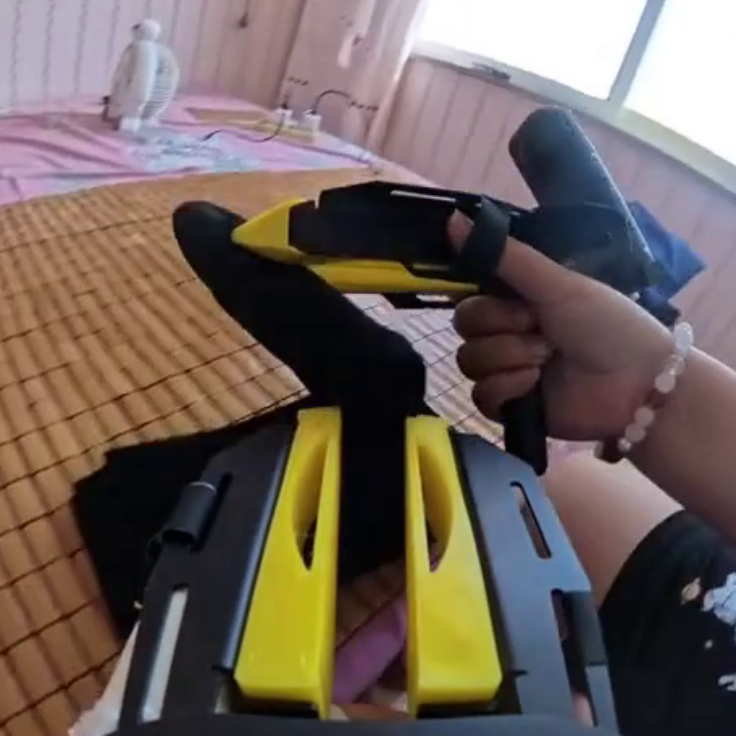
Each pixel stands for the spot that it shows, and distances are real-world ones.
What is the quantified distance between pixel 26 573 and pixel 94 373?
0.211 metres

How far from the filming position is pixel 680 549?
0.281 meters

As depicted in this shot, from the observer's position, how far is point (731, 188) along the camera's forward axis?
1.132 m

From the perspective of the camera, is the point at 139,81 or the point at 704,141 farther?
the point at 704,141

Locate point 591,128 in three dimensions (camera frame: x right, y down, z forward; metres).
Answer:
(0.774, -0.858, 1.363)

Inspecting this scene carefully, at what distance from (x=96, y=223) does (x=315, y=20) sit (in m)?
1.886

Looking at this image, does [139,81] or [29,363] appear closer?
[29,363]

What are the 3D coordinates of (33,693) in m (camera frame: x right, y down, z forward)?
(-0.195, 0.180, 0.173)

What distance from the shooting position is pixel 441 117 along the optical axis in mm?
1719

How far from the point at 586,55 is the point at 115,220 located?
1.724m

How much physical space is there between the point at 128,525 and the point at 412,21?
204.1 centimetres

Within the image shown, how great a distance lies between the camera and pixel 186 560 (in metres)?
0.074

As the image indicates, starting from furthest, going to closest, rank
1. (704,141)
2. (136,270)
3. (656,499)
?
(704,141) > (136,270) > (656,499)

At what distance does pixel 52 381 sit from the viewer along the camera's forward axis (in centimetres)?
37.0

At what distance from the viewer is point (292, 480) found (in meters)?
0.093

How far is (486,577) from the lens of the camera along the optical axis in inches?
2.92

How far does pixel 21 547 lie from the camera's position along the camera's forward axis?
239mm

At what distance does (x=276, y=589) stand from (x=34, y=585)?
0.889 ft

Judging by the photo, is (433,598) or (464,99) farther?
(464,99)

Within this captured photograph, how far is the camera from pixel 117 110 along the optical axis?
1042mm

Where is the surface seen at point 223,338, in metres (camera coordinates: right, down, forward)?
(-0.155, -0.033, 0.474)

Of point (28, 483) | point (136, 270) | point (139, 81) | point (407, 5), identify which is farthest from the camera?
point (407, 5)

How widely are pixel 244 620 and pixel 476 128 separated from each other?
6.294 ft
